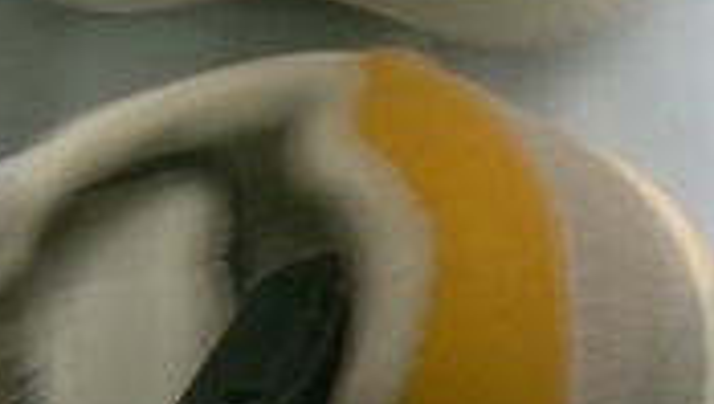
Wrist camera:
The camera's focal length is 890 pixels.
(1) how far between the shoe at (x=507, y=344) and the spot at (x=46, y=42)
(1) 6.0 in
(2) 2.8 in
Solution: 1
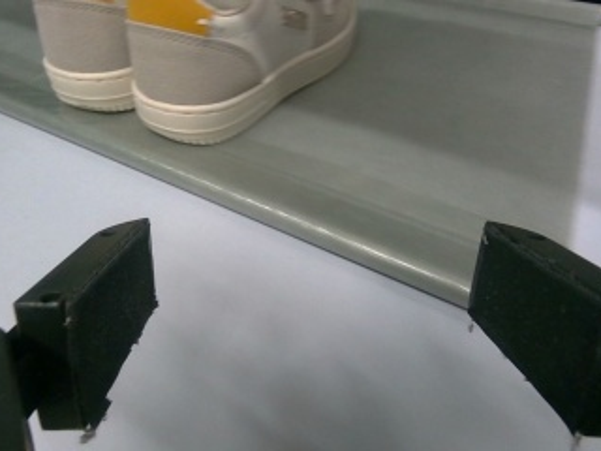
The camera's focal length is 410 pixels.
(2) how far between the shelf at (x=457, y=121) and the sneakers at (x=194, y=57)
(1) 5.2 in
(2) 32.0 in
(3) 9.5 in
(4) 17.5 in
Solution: 1
